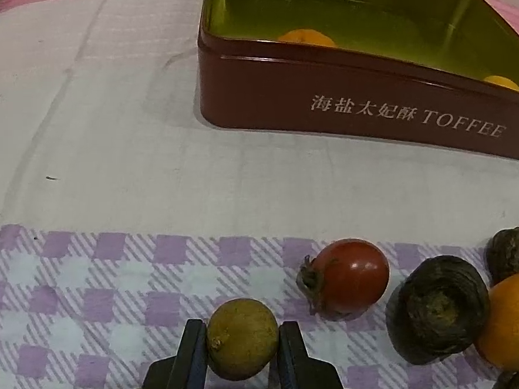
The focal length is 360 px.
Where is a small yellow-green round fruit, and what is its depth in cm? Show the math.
Location: (243, 327)
Edges: (206, 339), (277, 339)
Apparent span = 277 − 206 = 71 px
Real span ≈ 2.2 cm
Distance from the camera = focal length × real span / apparent span = 360 × 2.2 / 71 = 11.2 cm
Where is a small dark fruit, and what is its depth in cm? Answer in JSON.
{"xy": [442, 309], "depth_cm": 11.6}
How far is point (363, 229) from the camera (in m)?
0.154
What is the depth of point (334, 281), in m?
0.122
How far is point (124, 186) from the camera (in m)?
0.158
